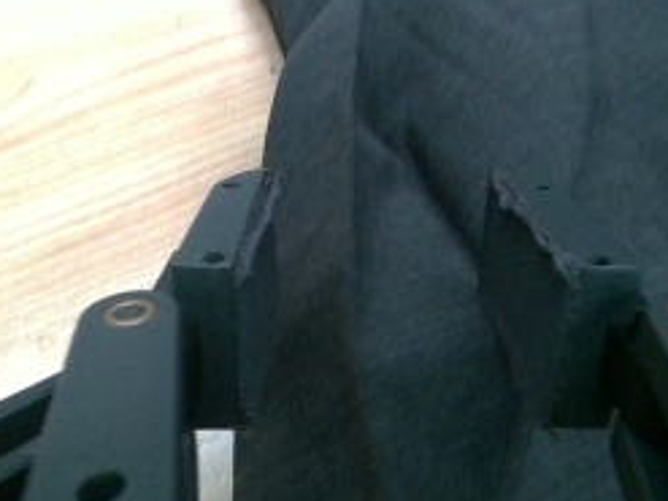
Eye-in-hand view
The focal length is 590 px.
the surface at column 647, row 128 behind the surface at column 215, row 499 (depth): 57 mm
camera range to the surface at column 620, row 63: 197 mm
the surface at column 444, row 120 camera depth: 180 mm
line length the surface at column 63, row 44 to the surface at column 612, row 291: 188 mm
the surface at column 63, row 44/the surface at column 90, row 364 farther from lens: The surface at column 63, row 44
